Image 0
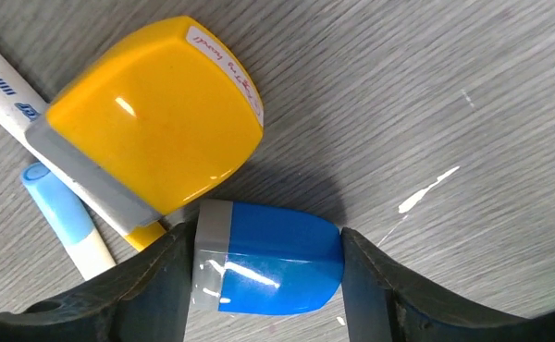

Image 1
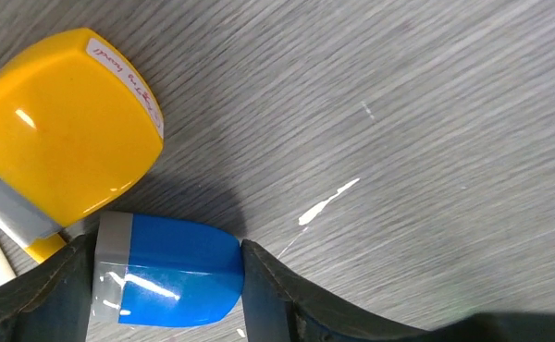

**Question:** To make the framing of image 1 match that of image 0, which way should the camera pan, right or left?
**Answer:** Left.

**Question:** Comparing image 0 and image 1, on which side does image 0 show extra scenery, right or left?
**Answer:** Left.

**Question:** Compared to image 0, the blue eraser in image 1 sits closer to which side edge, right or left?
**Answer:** Left.

